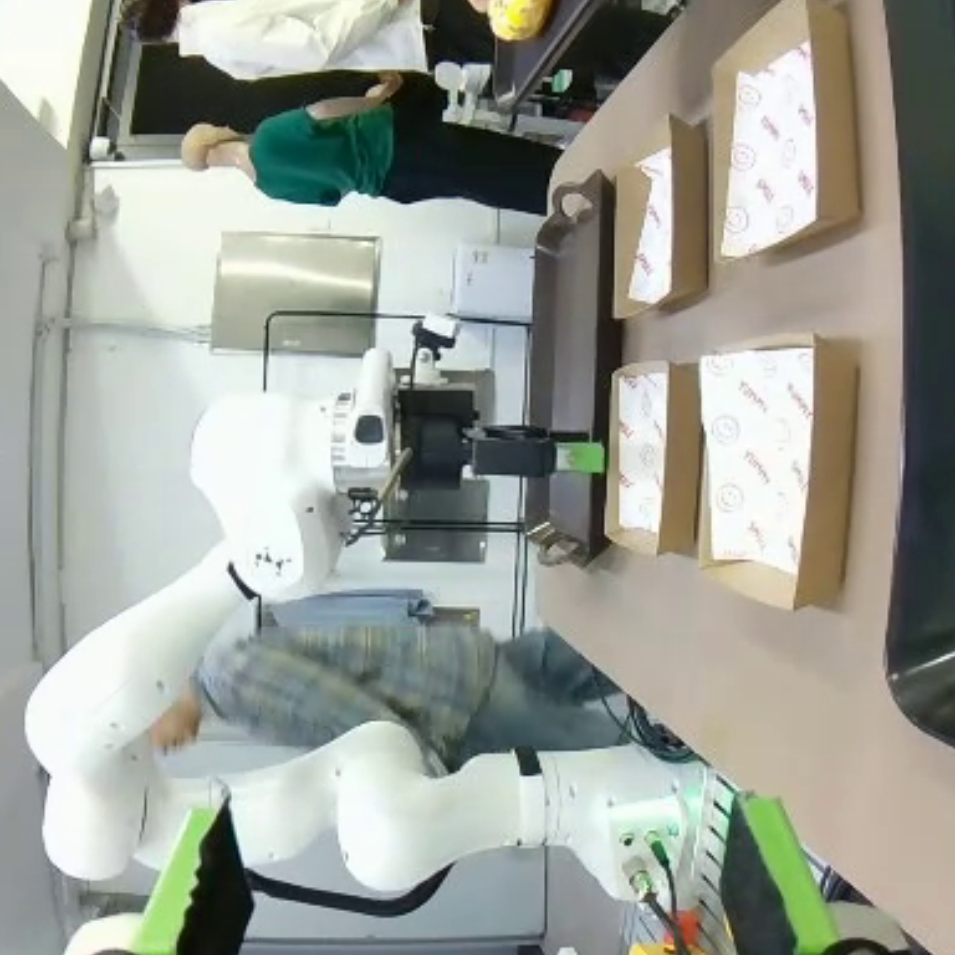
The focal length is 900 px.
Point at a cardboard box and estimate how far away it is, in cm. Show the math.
Location: (672, 528)
Edge pixels: (649, 553), (658, 362)
Span in the image = √((658 − 649)² + (553 − 362)²) = 191 px
Physical span ≈ 14.6 cm
Distance from the camera = focal length × physical span / span in the image = 900 × 14.6 / 191 = 68.8 cm
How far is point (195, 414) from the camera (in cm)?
411.3
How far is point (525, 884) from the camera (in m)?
4.40
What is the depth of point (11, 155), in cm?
309.7
